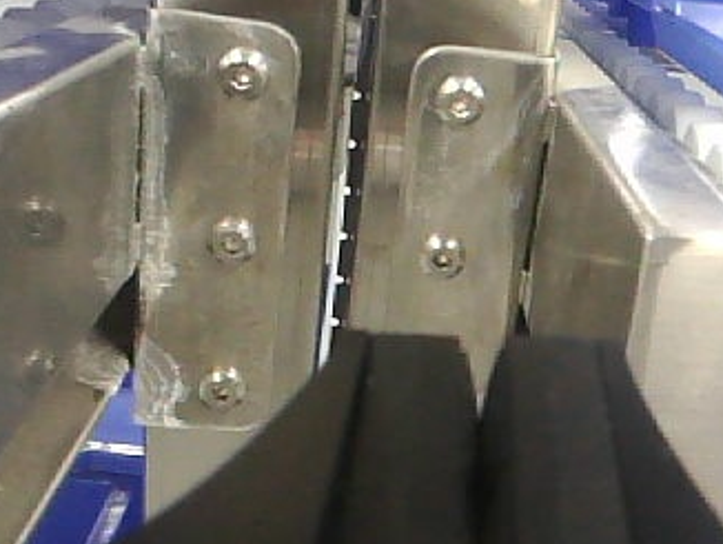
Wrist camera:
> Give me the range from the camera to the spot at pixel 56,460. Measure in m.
0.317 m
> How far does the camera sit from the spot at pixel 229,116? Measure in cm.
29.0 cm
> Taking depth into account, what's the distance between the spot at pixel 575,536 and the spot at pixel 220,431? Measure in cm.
25.5 cm
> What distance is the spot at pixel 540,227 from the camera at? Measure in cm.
29.6 cm
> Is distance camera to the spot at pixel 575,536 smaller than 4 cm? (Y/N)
N
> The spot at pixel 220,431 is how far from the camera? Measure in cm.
32.7 cm
